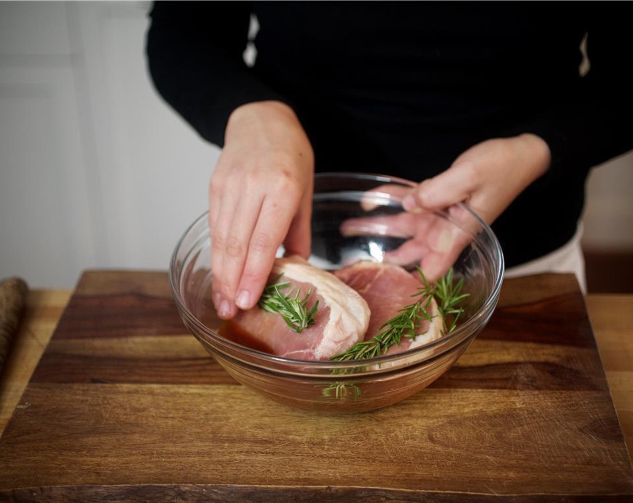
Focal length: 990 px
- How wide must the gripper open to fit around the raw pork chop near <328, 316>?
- 4.0 inches
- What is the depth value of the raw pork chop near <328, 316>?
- 29.2 inches
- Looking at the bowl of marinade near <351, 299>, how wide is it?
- 9.9 inches
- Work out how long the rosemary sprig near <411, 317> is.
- 4.6 inches
